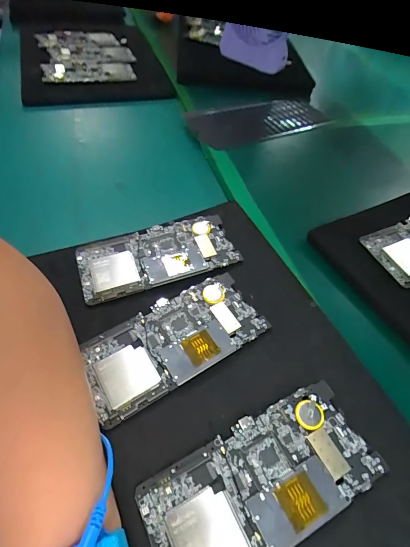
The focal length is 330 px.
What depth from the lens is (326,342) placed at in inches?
10.89

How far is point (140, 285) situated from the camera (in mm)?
308

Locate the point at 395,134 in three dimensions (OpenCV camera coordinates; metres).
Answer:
(0.300, -0.218, 0.513)

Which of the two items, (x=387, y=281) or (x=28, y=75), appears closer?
(x=387, y=281)

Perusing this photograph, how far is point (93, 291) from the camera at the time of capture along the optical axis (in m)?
0.300

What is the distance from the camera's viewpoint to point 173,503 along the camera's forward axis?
0.212 meters

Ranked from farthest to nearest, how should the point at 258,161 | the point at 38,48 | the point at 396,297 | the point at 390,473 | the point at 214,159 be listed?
the point at 38,48 → the point at 258,161 → the point at 214,159 → the point at 396,297 → the point at 390,473

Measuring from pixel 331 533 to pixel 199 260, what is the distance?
22.9cm

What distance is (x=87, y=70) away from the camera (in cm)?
52.4

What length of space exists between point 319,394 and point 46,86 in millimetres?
561

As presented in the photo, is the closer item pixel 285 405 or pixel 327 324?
pixel 285 405

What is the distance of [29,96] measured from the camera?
1.624 feet

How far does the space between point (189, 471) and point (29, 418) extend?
0.367ft

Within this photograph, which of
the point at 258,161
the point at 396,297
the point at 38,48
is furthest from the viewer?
the point at 38,48

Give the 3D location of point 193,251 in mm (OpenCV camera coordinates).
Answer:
(-12, -22, 331)

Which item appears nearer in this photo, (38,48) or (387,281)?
(387,281)

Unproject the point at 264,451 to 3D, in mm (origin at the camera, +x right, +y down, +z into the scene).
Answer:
(42, 124, 228)

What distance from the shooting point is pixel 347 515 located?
0.206m

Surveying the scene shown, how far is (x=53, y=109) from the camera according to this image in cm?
49.3

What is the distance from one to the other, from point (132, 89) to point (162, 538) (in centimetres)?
56.8

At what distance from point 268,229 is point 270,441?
0.255 meters

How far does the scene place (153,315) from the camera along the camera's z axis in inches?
11.38

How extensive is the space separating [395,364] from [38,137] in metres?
0.574
